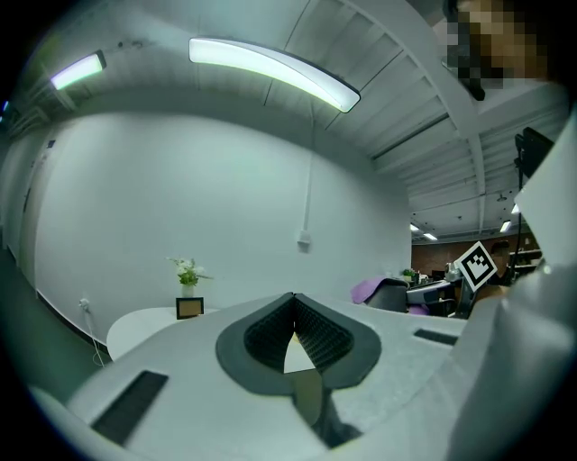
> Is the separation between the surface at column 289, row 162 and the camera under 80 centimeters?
nope
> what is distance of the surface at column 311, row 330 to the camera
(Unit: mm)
81
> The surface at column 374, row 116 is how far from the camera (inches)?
41.1
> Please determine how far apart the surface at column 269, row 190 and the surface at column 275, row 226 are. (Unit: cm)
28.5
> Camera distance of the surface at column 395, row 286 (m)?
0.224
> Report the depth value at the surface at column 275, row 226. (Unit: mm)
994
